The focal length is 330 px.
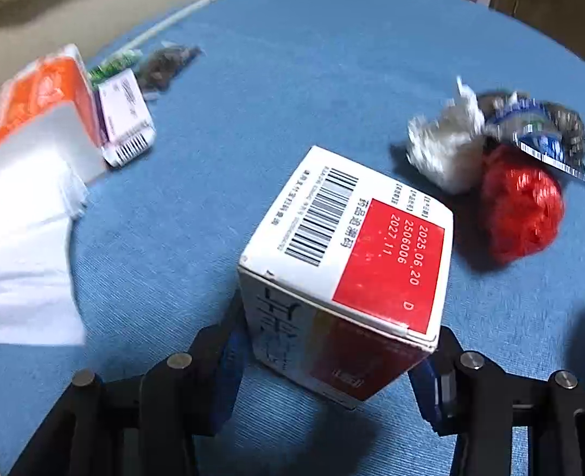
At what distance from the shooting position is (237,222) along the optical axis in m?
0.195

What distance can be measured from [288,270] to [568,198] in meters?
0.252

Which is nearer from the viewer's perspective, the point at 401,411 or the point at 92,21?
the point at 401,411

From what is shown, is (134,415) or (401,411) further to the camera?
(401,411)

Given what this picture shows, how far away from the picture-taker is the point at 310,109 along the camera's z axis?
0.820 ft

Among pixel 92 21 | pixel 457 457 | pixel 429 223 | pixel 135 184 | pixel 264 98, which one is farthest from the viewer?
pixel 92 21

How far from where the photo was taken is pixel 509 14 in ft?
5.230

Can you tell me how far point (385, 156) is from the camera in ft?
0.721

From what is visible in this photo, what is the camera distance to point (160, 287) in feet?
0.568

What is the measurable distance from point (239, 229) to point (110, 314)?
0.300 ft

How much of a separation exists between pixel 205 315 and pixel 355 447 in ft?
0.319

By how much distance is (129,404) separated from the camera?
6.8 centimetres

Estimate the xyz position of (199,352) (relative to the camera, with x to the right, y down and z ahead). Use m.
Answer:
(-0.026, 0.032, 0.087)

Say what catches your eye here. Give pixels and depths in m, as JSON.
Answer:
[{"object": "orange tissue pack", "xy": [43, 111], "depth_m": 0.155}, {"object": "straw", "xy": [167, 23], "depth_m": 0.371}, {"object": "blue tablecloth", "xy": [300, 73], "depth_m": 0.281}, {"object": "red plastic bag", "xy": [520, 206], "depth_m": 0.135}, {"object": "crumpled white tissue", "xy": [447, 149], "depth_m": 0.186}, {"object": "small white box", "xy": [127, 117], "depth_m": 0.228}]

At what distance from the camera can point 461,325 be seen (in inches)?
6.09

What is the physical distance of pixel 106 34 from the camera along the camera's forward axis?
0.355m

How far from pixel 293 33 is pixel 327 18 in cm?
6.9

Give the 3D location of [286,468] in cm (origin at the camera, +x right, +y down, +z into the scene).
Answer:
(-0.5, 10.3, 12.4)
